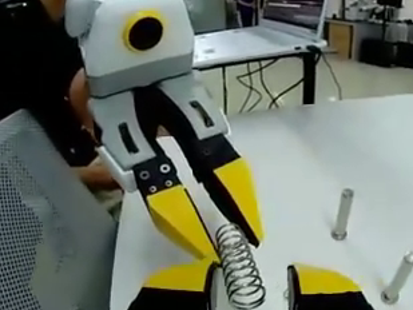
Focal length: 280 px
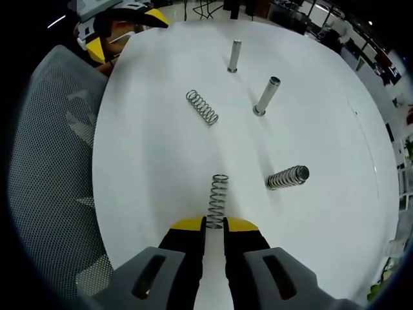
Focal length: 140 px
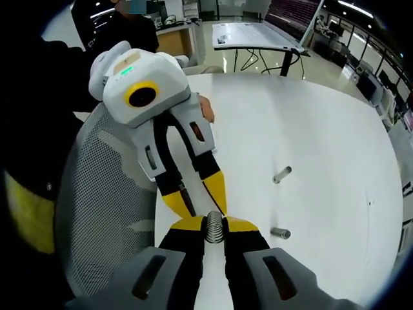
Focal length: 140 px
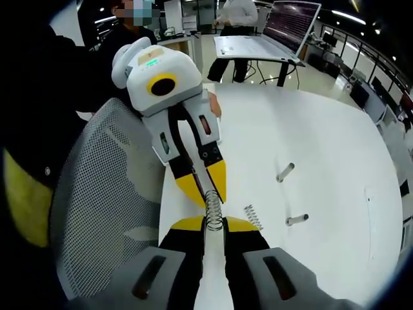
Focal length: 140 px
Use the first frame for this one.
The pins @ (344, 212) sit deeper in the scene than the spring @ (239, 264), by 5 inches.
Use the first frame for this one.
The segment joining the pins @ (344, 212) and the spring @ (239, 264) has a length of 7 inches.
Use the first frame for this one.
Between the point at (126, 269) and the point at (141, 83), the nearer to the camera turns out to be the point at (141, 83).
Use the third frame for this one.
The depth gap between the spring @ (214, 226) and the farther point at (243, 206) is 5 inches.
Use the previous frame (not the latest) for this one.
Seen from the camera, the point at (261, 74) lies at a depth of 16 inches.
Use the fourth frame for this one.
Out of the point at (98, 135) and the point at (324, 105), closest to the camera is the point at (98, 135).
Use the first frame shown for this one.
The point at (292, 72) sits 132 inches from the camera.
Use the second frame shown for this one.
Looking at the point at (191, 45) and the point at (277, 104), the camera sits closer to the point at (277, 104).
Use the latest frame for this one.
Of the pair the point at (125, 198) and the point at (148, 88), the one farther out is the point at (125, 198).
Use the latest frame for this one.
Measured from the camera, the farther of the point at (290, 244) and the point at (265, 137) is the point at (265, 137).
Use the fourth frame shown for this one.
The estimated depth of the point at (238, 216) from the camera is 9 inches.
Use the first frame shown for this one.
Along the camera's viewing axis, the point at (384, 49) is 145 inches out.
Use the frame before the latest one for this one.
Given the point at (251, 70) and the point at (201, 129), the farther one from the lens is the point at (251, 70).
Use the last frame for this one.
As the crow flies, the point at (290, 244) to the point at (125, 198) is 12 inches.
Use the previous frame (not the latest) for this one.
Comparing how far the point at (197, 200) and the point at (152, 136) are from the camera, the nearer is the point at (152, 136).
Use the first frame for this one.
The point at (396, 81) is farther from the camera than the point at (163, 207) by 118 inches.
